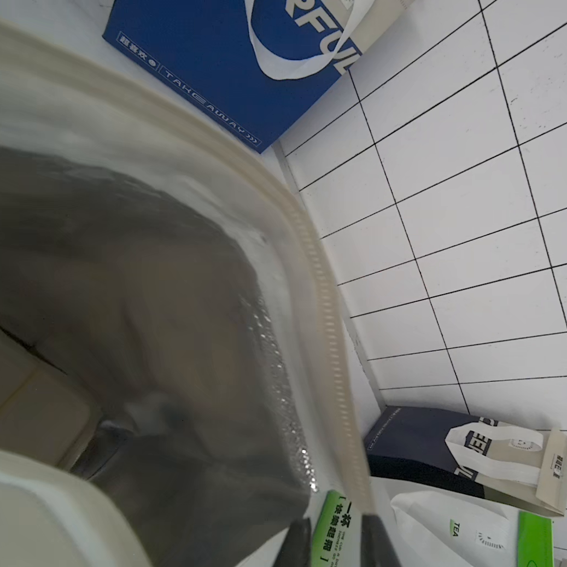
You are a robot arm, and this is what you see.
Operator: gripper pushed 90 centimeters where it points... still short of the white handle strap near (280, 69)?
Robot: No
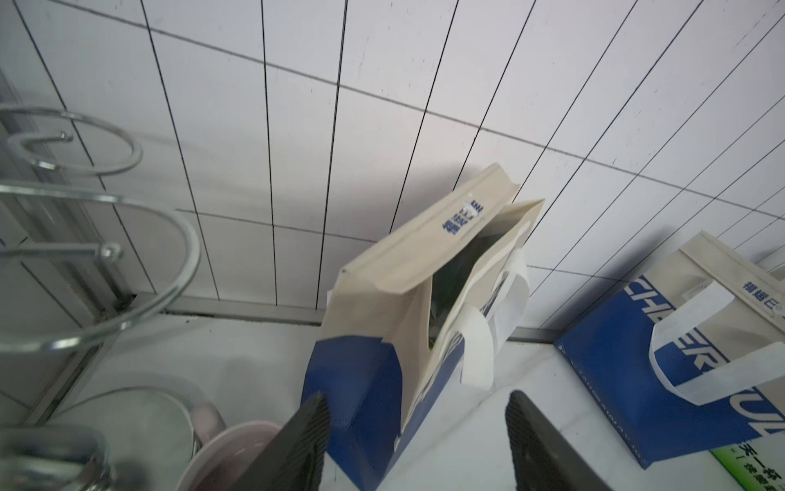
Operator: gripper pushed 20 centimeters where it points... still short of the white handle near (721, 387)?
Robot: No
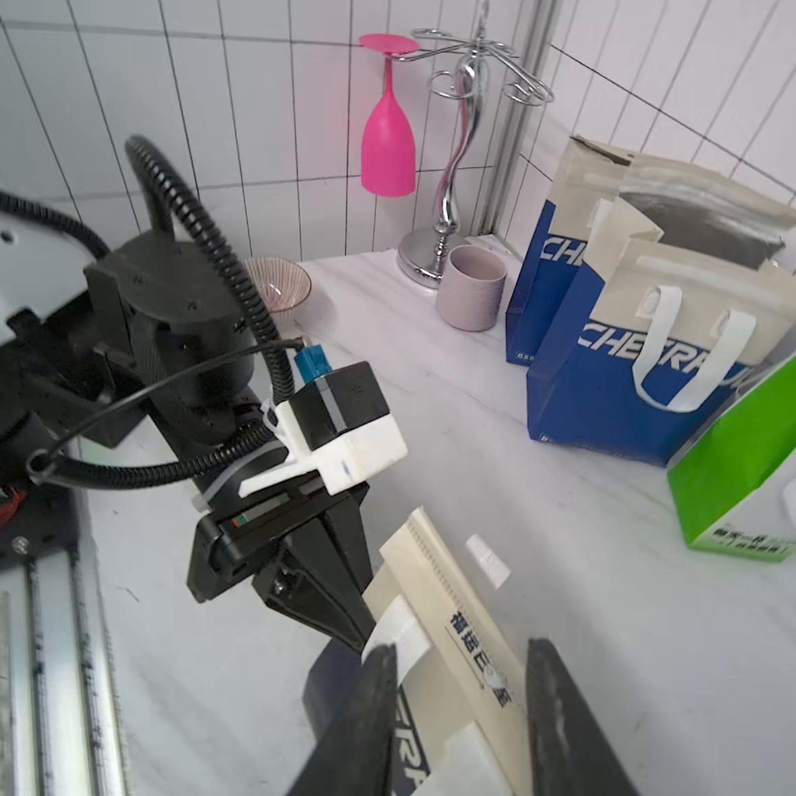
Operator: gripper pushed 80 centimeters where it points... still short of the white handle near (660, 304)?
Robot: No
